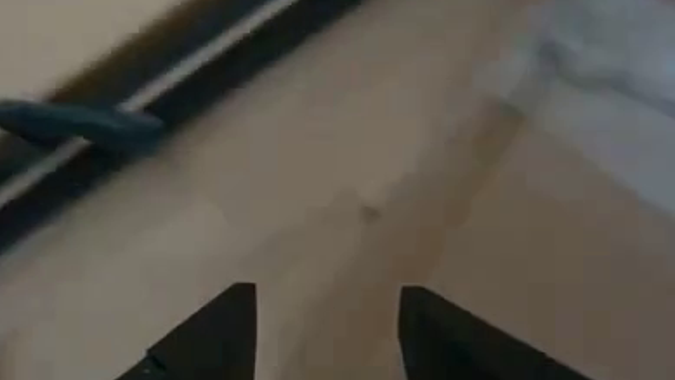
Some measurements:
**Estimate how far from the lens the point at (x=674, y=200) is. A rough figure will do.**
The camera is 35 cm from the point at (x=674, y=200).

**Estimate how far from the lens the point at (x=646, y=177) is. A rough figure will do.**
The camera is 35 cm from the point at (x=646, y=177).

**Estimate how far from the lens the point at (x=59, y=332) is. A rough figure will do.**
The camera is 32 cm from the point at (x=59, y=332).

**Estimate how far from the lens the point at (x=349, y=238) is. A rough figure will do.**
The camera is 34 cm from the point at (x=349, y=238).

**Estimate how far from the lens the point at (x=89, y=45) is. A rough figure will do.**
The camera is 34 cm from the point at (x=89, y=45).

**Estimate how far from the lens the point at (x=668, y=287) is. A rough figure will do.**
The camera is 34 cm from the point at (x=668, y=287).

